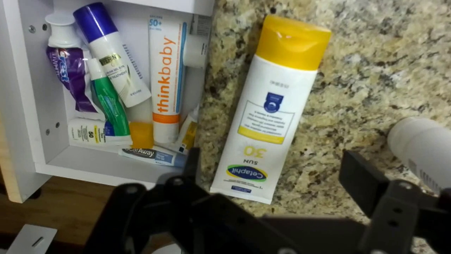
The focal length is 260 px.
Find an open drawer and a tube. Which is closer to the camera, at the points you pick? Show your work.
Open drawer: pixel (98, 164), depth ≈ 36.7 cm
Tube: pixel (265, 120), depth ≈ 19.0 cm
Depths: 19.0 < 36.7
Closer to the camera: tube
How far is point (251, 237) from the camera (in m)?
0.07
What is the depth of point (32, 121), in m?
0.32
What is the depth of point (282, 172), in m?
0.24
